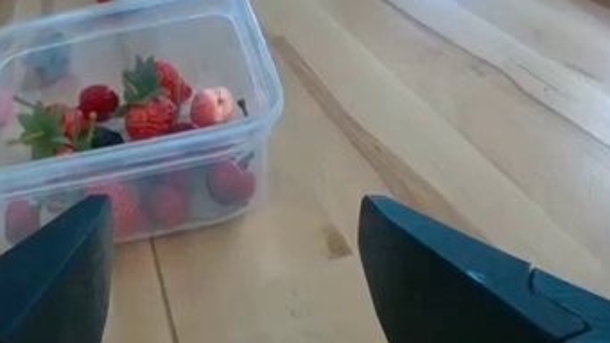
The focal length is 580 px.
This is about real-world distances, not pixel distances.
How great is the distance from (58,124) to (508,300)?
26.1cm

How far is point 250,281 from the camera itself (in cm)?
26.3

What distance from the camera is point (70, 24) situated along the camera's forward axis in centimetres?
34.1

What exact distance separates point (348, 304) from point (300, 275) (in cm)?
2.5

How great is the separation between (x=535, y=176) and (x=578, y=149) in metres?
0.031

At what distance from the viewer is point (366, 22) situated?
45.1cm

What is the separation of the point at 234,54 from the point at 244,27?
0.137ft

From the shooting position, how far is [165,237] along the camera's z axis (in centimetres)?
28.7

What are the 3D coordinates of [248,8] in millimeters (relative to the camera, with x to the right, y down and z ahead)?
(-31, -90, 317)

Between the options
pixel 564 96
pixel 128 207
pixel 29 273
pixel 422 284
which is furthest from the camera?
pixel 564 96

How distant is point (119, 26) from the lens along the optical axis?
0.351m

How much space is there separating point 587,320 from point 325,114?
0.968ft

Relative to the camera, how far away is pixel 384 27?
44.3cm

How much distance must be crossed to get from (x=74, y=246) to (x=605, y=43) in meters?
0.392

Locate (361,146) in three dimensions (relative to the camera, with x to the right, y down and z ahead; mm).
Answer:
(30, -14, 334)

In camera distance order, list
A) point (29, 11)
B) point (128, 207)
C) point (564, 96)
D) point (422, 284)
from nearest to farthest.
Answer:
1. point (422, 284)
2. point (128, 207)
3. point (564, 96)
4. point (29, 11)

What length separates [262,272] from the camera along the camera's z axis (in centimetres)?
26.7

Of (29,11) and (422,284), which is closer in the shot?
(422,284)

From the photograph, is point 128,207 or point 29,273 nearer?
point 29,273

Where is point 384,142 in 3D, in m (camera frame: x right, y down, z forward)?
(0.042, -0.016, 0.333)

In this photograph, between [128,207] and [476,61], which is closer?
[128,207]

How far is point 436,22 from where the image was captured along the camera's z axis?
1.441 feet

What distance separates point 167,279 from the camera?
26.7cm
